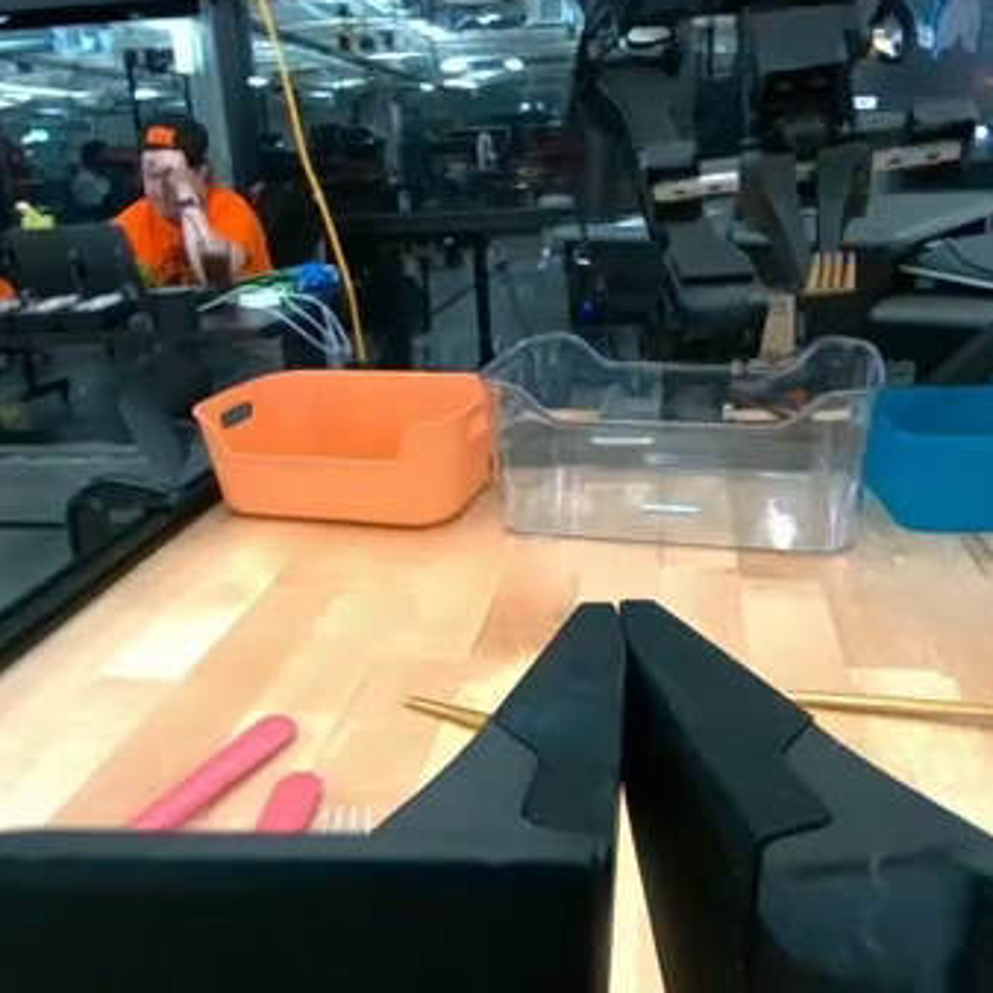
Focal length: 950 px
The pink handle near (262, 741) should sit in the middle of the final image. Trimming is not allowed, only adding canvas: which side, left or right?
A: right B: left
B
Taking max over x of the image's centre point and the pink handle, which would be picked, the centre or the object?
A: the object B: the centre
B
